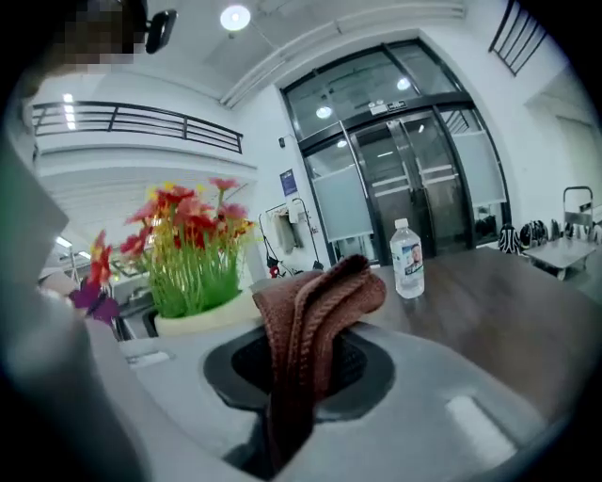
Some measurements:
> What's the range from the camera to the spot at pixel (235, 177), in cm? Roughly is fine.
The camera is 247 centimeters from the spot at pixel (235, 177).
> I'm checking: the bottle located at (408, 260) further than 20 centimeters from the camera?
yes
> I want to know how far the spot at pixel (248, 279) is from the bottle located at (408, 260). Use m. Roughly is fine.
It comes to 3.17 meters.
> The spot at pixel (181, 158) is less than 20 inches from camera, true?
no
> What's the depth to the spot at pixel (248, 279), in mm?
The spot at pixel (248, 279) sits about 2999 millimeters away.
